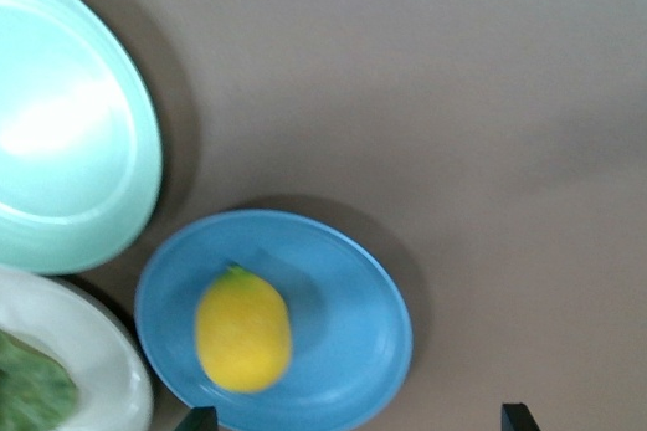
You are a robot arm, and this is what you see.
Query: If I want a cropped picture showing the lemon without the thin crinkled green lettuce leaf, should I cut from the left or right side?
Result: left
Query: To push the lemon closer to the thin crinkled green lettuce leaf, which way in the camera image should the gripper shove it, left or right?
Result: left
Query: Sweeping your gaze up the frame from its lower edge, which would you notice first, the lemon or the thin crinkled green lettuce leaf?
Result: the thin crinkled green lettuce leaf
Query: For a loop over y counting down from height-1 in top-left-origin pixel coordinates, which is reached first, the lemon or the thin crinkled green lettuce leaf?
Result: the thin crinkled green lettuce leaf
